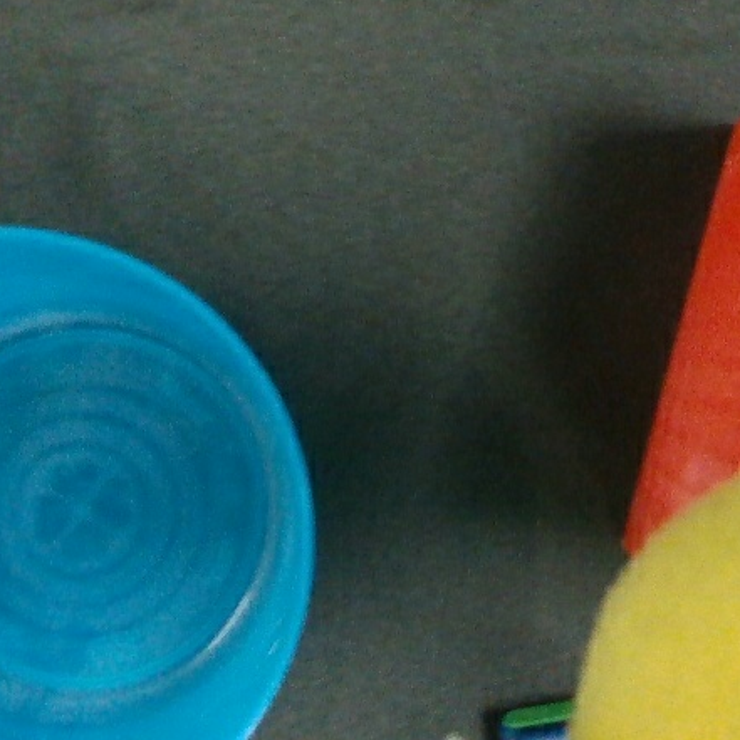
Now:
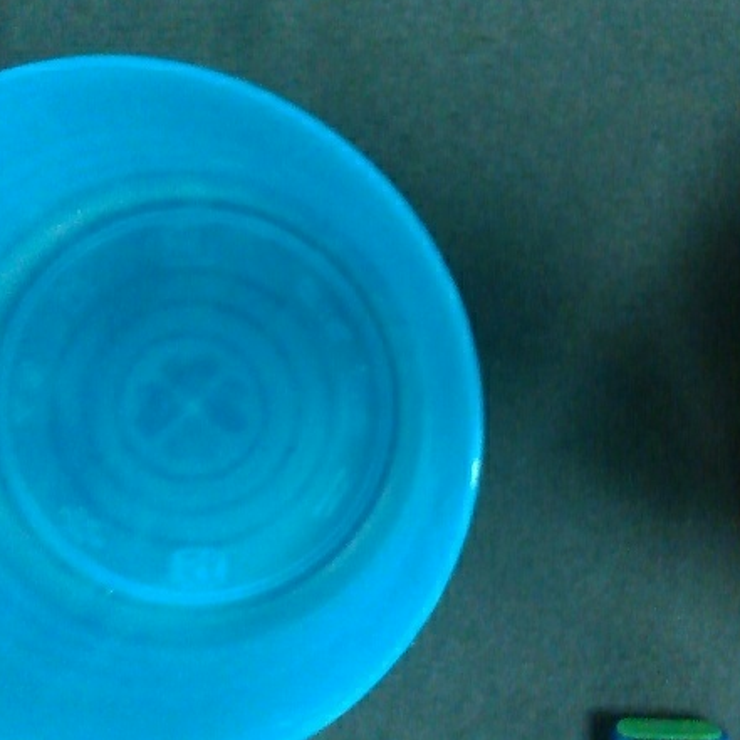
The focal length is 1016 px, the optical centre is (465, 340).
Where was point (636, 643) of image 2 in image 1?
[519, 647]
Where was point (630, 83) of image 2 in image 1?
[419, 150]
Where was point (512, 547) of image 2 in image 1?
[392, 581]
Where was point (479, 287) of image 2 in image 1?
[320, 353]
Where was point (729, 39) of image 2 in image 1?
[497, 97]
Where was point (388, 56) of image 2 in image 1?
[203, 166]
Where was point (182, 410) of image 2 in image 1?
[74, 513]
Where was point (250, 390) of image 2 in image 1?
[132, 483]
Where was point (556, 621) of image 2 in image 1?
[443, 641]
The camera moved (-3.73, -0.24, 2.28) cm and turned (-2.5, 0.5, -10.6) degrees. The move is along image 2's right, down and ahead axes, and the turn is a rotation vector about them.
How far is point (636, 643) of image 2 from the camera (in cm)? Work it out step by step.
In image 1: (519, 647)
Lens distortion: small
Without the rotation = (519, 647) rotated by (2.5, -0.5, 10.6) degrees = (457, 603)
Shift in x = 457 - 636 = -179 px
Pixels from centre = 457 - 465 = -8 px
Depth = (focal length * move right - pixels from centre * move ahead) / shift = (1016 * (-3.73) - (-8) * 2.28) / (-179) = (-3789.68 - (-18.24)) / (-179) = -3771.44 / (-179) = 21.1 cm
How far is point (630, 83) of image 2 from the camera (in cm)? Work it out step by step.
In image 1: (419, 150)
Lens distortion: small
Without the rotation = (419, 150) rotated by (2.5, -0.5, 10.6) degrees = (450, 98)
Shift in x = 450 - 630 = -180 px
Pixels from centre = 450 - 465 = -15 px
Depth = (focal length * move right - pixels from centre * move ahead) / shift = (1016 * (-3.73) - (-15) * 2.28) / (-180) = (-3789.68 - (-34.2)) / (-180) = -3755.48 / (-180) = 20.9 cm
